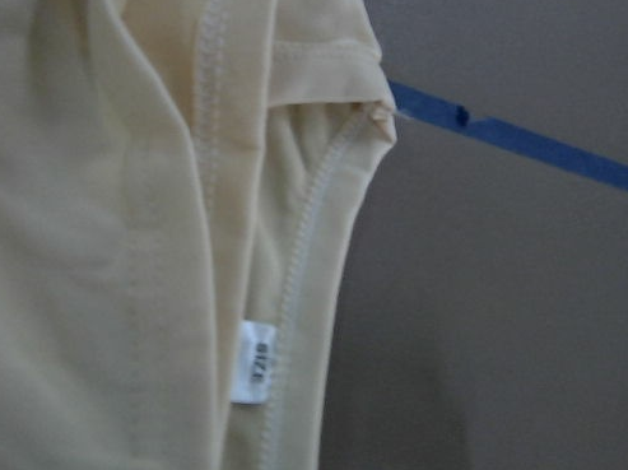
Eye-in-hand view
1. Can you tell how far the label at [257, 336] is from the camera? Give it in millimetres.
153 mm.
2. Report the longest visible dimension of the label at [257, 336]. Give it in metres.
0.020 m.
